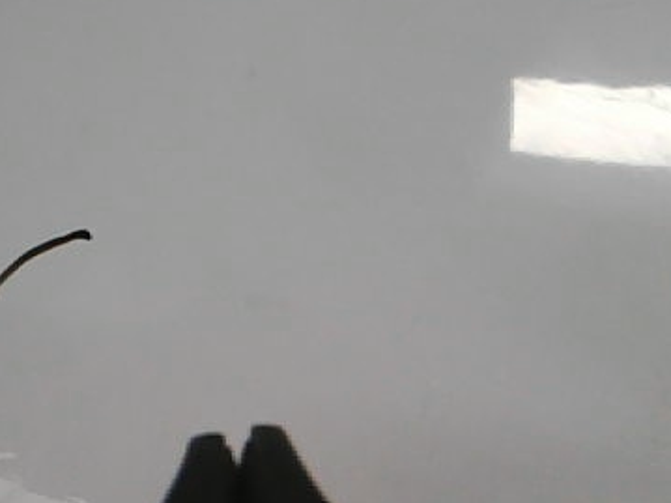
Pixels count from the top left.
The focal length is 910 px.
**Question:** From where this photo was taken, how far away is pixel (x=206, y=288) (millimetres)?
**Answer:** 279 millimetres

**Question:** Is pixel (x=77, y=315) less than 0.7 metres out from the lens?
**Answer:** Yes

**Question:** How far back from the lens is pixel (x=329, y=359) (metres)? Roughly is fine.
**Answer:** 0.26 metres

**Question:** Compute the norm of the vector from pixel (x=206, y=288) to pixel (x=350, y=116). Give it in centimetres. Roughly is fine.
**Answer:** 7 centimetres

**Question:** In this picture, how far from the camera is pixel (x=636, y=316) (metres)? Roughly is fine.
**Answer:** 0.25 metres

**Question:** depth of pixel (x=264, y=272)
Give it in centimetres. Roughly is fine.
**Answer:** 28 centimetres

